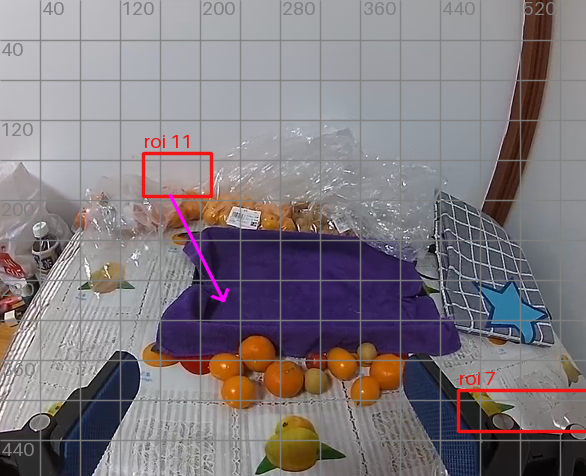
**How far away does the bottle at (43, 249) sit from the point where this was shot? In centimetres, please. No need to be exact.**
44 centimetres

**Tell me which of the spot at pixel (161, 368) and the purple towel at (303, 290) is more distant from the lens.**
the purple towel at (303, 290)

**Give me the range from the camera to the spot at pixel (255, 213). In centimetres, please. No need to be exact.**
56 centimetres

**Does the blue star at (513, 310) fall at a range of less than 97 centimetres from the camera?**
yes

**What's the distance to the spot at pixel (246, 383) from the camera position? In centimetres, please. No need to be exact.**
28 centimetres

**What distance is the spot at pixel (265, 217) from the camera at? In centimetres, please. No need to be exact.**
56 centimetres

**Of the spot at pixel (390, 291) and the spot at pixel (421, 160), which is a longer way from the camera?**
the spot at pixel (421, 160)

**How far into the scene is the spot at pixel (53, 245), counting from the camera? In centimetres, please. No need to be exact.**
45 centimetres

